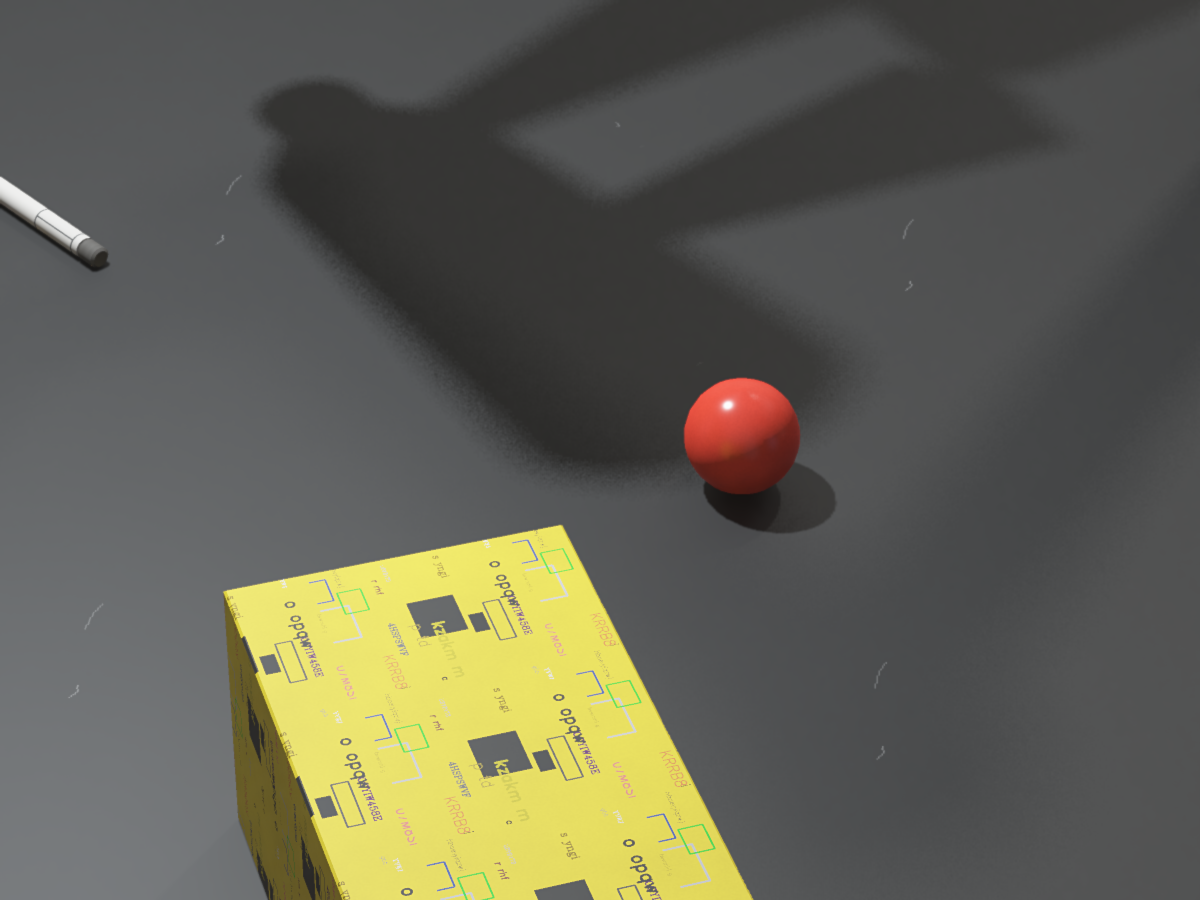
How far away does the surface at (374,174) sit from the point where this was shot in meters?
1.55 metres

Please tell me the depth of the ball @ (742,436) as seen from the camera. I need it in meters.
1.35 metres

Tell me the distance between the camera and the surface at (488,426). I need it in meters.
1.41 metres

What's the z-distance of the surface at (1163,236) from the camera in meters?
1.52 metres

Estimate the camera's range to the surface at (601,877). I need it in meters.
1.08 metres

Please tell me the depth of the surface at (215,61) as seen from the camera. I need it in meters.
1.62 metres

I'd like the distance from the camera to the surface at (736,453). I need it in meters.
1.35 metres

